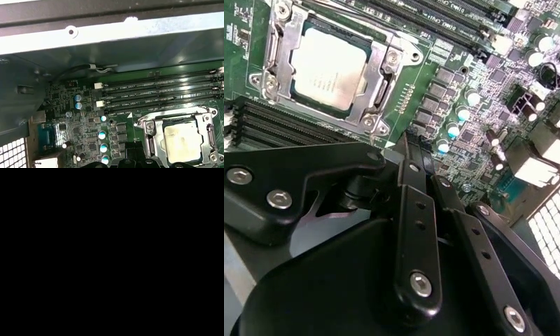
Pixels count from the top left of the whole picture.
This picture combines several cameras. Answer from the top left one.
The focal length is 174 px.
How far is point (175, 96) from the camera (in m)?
0.212
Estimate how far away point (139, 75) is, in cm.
21.3
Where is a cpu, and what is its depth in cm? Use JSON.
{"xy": [181, 143], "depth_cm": 20.0}
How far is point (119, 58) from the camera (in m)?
0.156
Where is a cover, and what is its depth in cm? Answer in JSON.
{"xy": [155, 138], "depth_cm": 20.2}
